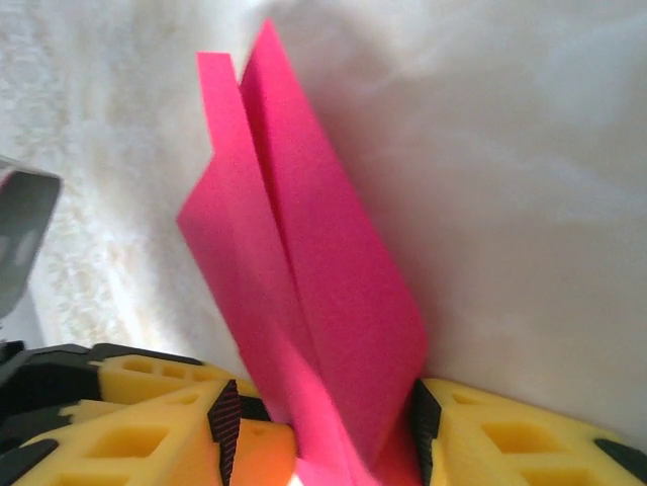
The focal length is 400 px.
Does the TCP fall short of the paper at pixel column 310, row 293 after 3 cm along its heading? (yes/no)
no
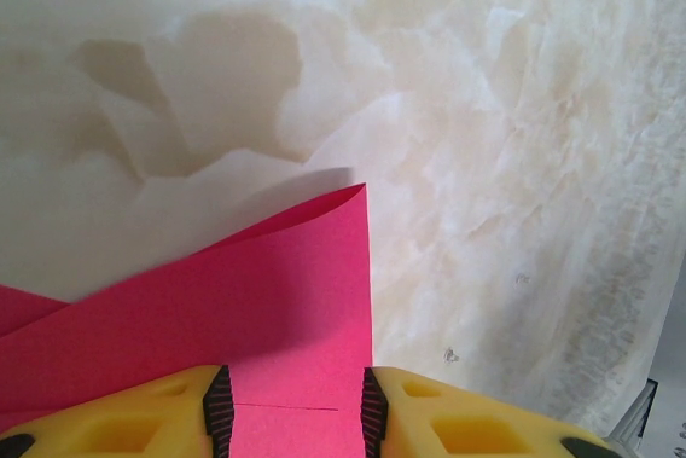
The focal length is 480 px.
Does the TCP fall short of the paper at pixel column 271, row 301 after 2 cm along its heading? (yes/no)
no
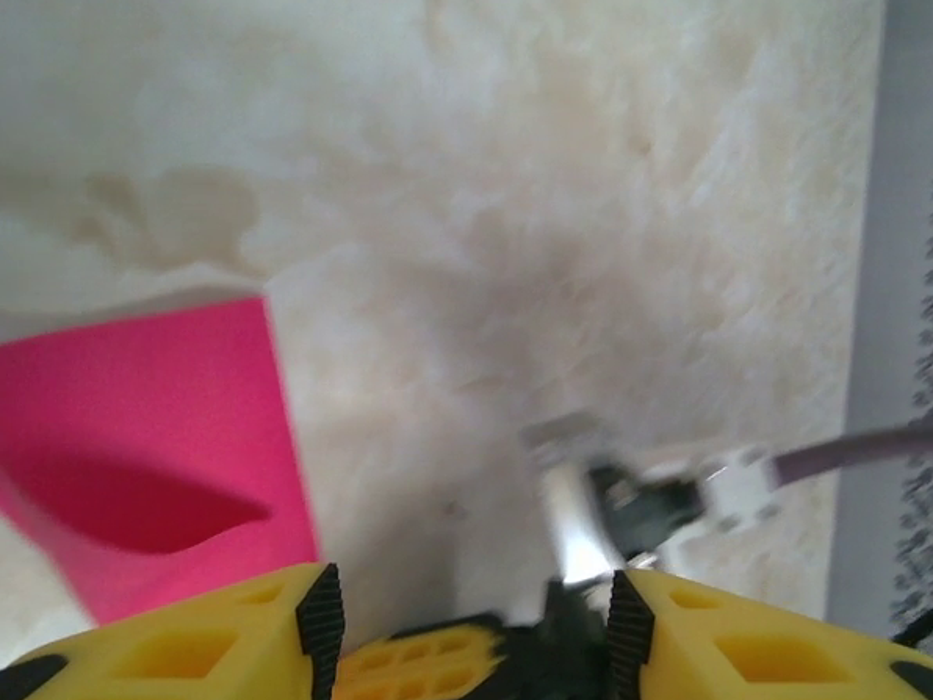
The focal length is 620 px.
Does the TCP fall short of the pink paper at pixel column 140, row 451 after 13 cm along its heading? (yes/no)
no
